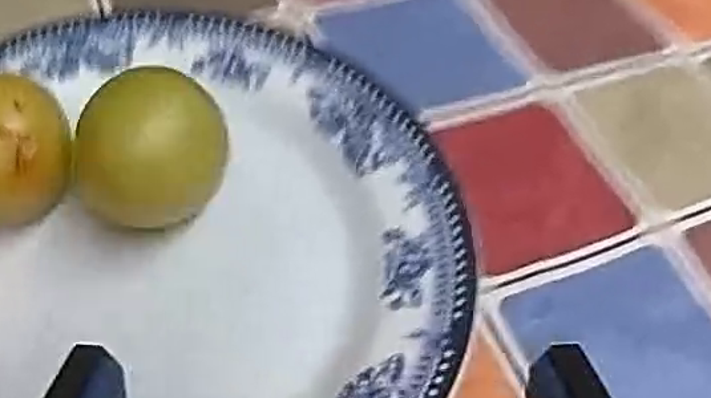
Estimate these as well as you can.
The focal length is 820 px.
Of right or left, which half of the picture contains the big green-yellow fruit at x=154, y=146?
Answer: Left
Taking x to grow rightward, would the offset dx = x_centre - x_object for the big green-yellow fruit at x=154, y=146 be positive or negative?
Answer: Positive
